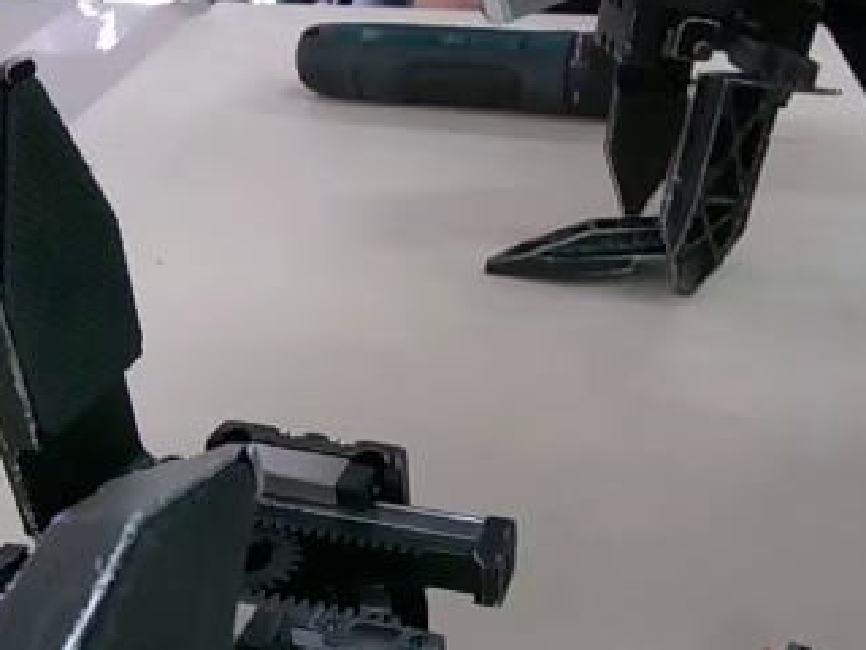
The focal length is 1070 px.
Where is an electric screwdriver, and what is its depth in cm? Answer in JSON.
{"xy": [458, 66], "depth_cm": 51.4}
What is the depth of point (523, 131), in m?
0.516
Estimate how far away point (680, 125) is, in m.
0.363
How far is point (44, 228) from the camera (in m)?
0.143
